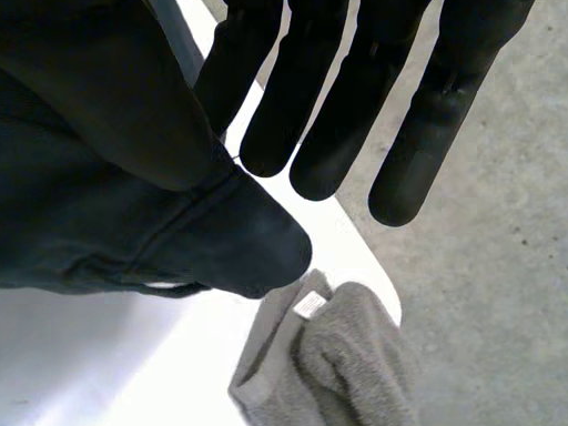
Operator: Give me the range from the camera to the grey towel at (342, 382).
Robot: 0.346 meters
Operator: Give me the range from the camera to the surface at (402, 108).
Robot: 0.663 meters
Operator: Give me the range from the camera to the surface at (369, 276).
Robot: 0.683 meters
Operator: Give me the range from the camera to the surface at (507, 253).
Robot: 0.686 meters
Operator: Give me the range from the camera to the surface at (93, 358).
Robot: 0.254 meters
